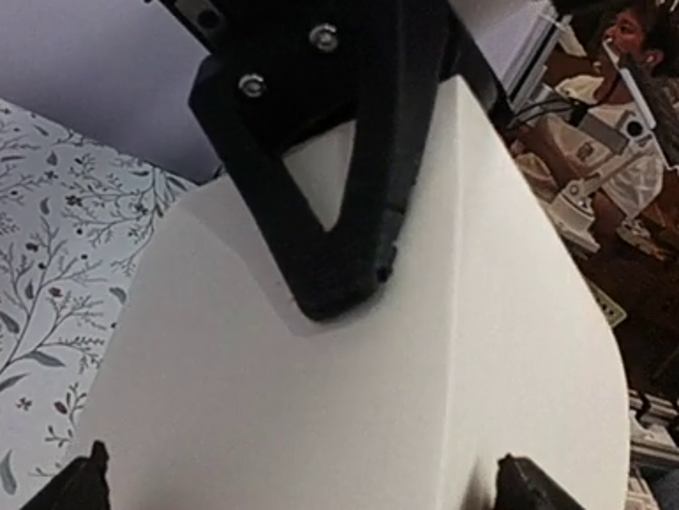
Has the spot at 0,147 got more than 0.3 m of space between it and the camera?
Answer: Yes.
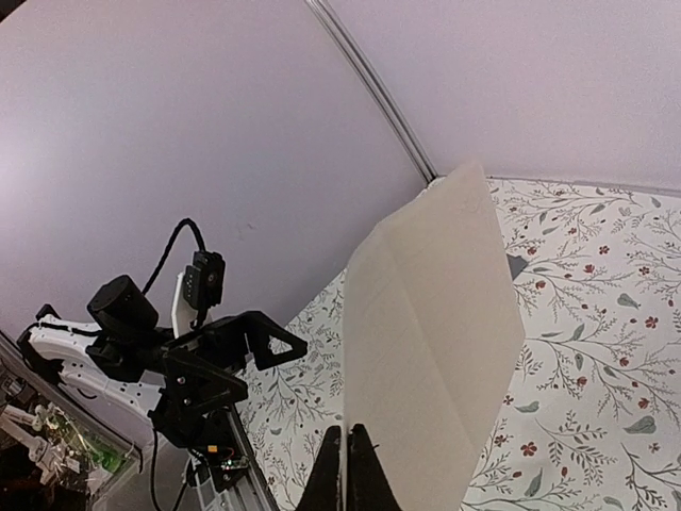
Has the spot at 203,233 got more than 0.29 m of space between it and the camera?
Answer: Yes.
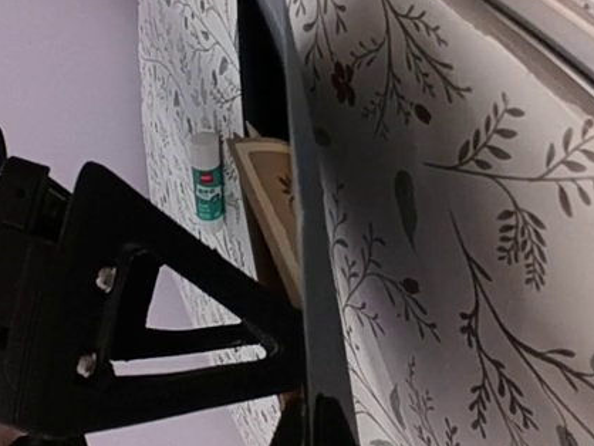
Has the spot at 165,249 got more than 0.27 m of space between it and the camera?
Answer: No.
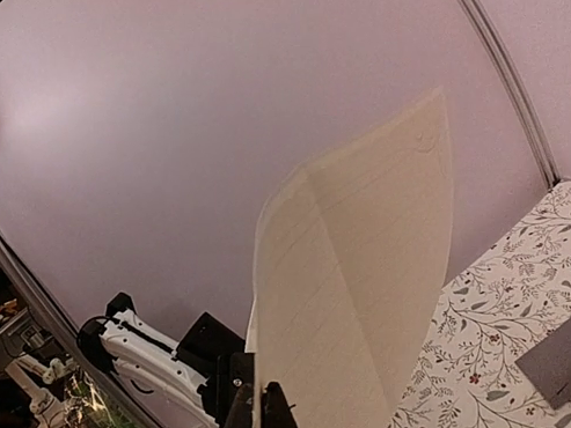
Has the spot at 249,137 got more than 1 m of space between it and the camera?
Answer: No.
